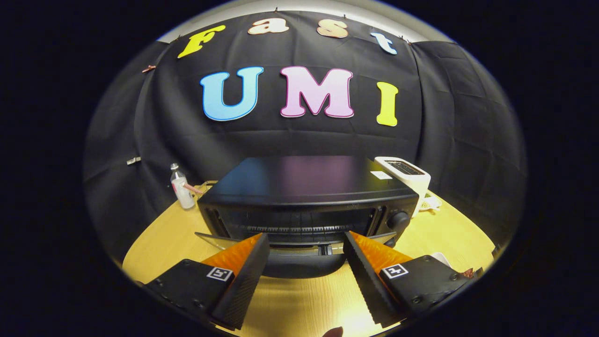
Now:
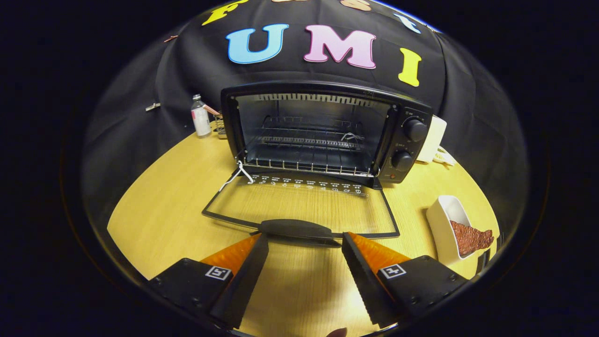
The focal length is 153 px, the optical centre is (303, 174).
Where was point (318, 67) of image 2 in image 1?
[296, 122]
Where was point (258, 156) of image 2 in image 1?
hidden
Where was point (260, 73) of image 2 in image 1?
[237, 133]
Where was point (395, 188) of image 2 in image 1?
hidden
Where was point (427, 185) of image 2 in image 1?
[413, 243]
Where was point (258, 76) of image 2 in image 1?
[235, 137]
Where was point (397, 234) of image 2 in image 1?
hidden
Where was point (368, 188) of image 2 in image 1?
hidden
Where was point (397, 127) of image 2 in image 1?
[383, 221]
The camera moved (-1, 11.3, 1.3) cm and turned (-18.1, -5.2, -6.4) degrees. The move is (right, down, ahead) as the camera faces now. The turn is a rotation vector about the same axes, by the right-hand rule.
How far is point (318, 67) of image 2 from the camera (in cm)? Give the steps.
Same point in image 1: (296, 122)
Lens distortion: too large to triangulate
Depth: about 55.9 cm
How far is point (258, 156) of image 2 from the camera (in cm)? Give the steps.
Same point in image 1: hidden, so can't triangulate
Depth: about 31.8 cm
